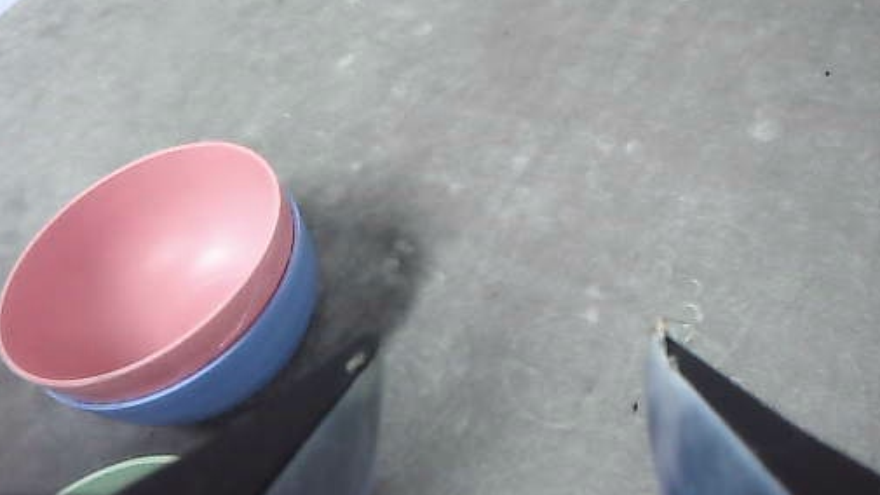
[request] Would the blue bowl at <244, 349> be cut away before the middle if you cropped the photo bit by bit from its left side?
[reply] yes
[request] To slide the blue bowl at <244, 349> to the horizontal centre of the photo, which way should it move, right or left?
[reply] right
